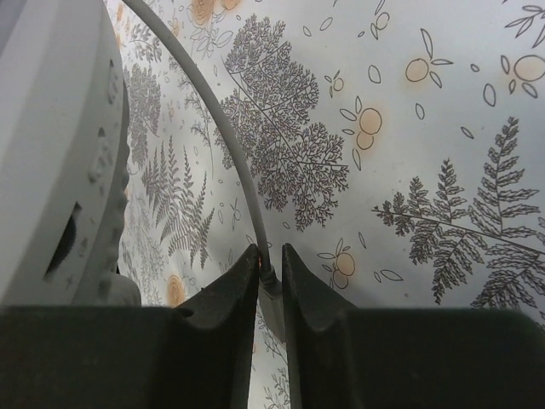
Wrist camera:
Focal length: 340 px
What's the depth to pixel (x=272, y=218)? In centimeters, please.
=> Around 18.2 cm.
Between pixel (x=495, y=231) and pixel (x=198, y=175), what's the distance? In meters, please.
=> Just about 0.196 m.
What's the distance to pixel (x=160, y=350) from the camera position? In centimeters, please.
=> Pixel (x=160, y=350) sits about 3.4 cm away.
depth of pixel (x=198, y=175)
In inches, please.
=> I'd estimate 9.8 in.
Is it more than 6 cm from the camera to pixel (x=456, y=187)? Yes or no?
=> Yes.
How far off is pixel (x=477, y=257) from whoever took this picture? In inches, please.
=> Pixel (x=477, y=257) sits about 4.1 in away.
